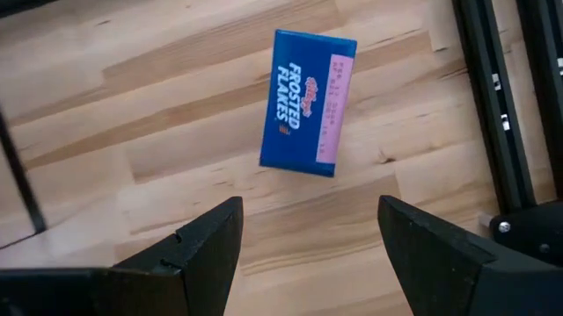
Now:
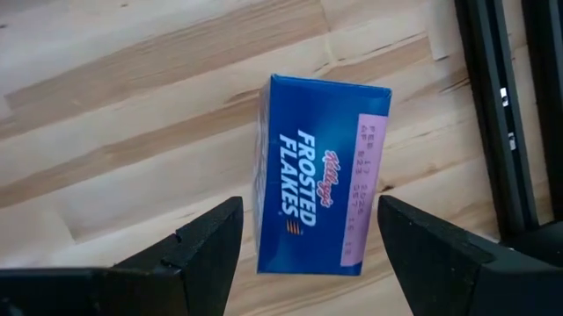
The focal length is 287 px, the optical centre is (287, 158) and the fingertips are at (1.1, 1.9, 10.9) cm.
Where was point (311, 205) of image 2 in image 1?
[296, 114]
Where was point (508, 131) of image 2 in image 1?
[501, 113]
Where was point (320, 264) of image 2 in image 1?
[302, 159]
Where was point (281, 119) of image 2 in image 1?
[280, 57]
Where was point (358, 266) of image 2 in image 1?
[329, 164]
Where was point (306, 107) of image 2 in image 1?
[297, 49]
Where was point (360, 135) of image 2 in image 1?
[332, 68]
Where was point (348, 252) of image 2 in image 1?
[322, 151]
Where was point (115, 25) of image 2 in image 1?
[180, 21]
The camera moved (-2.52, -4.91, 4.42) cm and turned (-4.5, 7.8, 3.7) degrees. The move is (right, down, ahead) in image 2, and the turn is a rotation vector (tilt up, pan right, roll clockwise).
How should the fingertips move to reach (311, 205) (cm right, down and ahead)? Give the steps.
Same point in image 1: (296, 114)
Lens distortion: small
Corrected for the turn = (296, 114) rotated by (4.5, -7.8, -3.7) degrees = (253, 91)
Disparity in y = 91 - 205 = -114 px
Pixels from centre = 91 - 158 = -67 px
Depth = (focal length * move down - pixels from centre * move ahead) / disparity = (287 * (-4.91) - (-67) * 4.42) / (-114) = (-1409.17 - (-296.14)) / (-114) = -1113.03 / (-114) = 9.8 cm
Right of the camera = (x - centre x) * depth / focal length = (311 - 287) * 9.8 / 287 = 0.8 cm
Down from the camera = (y - centre y) * depth / focal length = (205 - 158) * 9.8 / 287 = 1.6 cm
Offset = (right, down, depth) - fingertips = (0.8, 1.6, 9.8) - (1.1, 1.9, 10.9) = (-0.3, -0.3, -1.1) cm
Between the fingers? yes
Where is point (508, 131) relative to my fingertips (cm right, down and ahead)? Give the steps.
Same point in image 1: (501, 113)
Lens distortion: small
Corrected for the turn = (501, 113) rotated by (4.5, -7.8, -3.7) degrees = (445, 83)
Disparity in x = 445 - 508 = -63 px
Pixels from centre = 445 - 287 = 158 px
Depth = (focal length * move right - pixels from centre * move ahead) / disparity = (287 * (-2.52) - 158 * 4.42) / (-63) = (-723.24 - 698.36) / (-63) = -1421.6 / (-63) = 22.6 cm
Right of the camera ≈ 17.7 cm
Down from the camera ≈ -2.2 cm
Offset = (right, down, depth) - fingertips = (17.7, -2.2, 22.6) - (1.1, 1.9, 10.9) = (16.6, -4.1, 11.7) cm
Between the fingers? no
